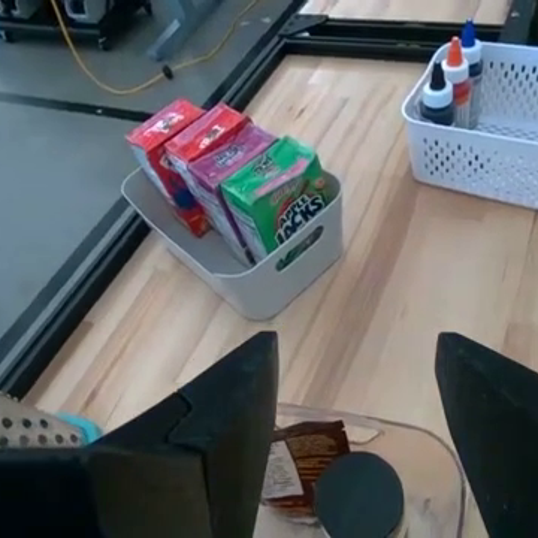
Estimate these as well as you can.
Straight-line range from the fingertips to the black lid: 160 mm.
